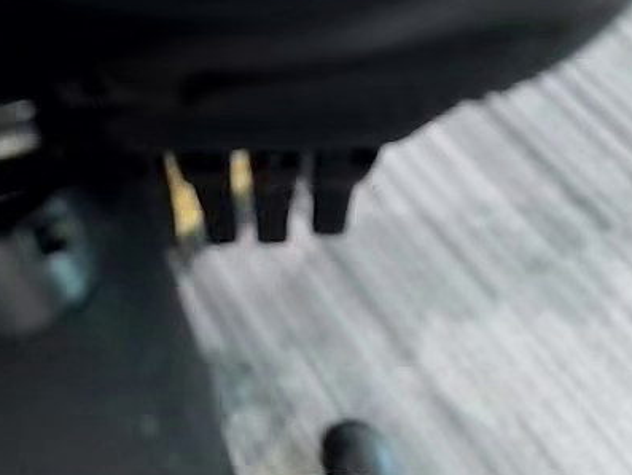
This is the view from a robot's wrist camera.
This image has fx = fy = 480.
Prompt: Is distance camera to the spot at pixel (31, 346) smaller than 45 mm? (Y/N)
Response: N

Prompt: Depth estimate for the spot at pixel (419, 469), please. Measure in mm. No need to be exact.
Response: 466 mm

Prompt: Estimate depth: the spot at pixel (397, 469). Measure in mm. No need to be exact.
Response: 459 mm

Prompt: distance from camera to the spot at pixel (164, 440)? Measure in mm. No need to be exact.
Response: 69 mm

Prompt: Depth estimate for the spot at pixel (583, 448), please. Measure in mm. No need to be exact.
Response: 453 mm

Prompt: How far does the camera sit from the spot at pixel (565, 164)? Measure in mm. No need to be exact.
Response: 516 mm

Prompt: camera to the spot at pixel (397, 384) distance pls
Measure in mm. No need to be exact.
Response: 488 mm

